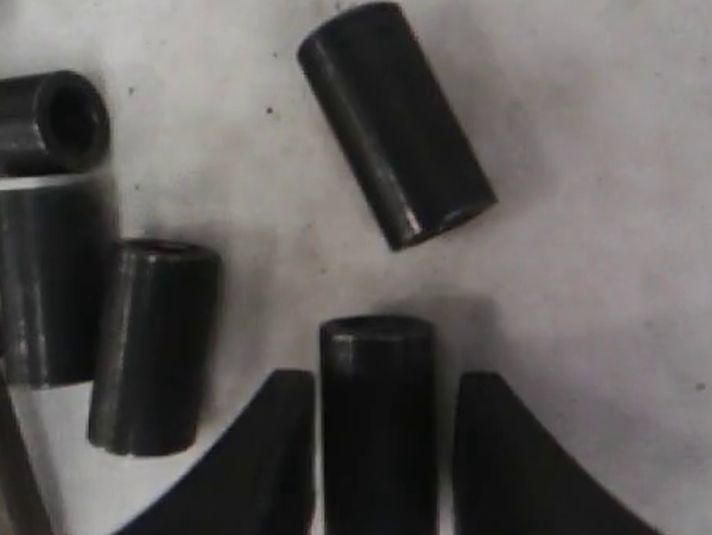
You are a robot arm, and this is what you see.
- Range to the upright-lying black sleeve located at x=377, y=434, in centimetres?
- 11 centimetres
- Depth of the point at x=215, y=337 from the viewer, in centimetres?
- 14 centimetres
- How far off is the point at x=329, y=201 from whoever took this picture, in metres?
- 0.13 metres
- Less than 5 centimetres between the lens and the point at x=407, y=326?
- no
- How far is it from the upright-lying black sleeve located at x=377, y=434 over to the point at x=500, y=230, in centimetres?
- 4 centimetres
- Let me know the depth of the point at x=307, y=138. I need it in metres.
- 0.13 metres
